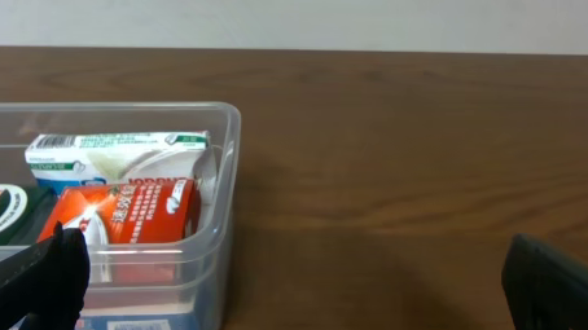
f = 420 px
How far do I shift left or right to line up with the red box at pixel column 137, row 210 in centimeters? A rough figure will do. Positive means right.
-9
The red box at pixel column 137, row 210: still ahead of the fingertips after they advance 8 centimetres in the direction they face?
yep
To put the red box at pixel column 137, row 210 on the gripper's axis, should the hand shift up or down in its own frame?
down
